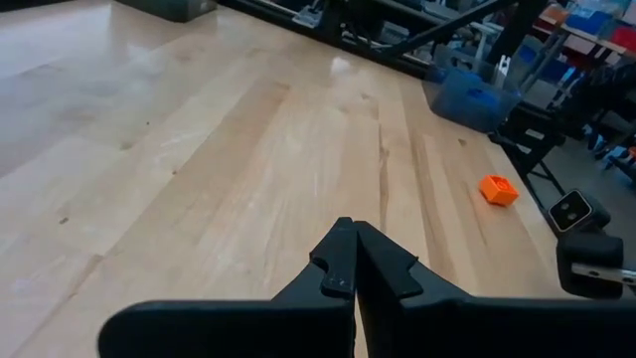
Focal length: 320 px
Q1. How much further away from here is pixel x=615, y=228 than pixel x=290, y=231 in centimetres? Leave out the unit.
A1. 197.1

Q2. What is the distance between the camera and pixel x=61, y=50 in centimetres? Leave out the unit.
A2. 36.6

Q3. Which is the far one, pixel x=378, y=241 or pixel x=397, y=241?
A3. pixel x=397, y=241

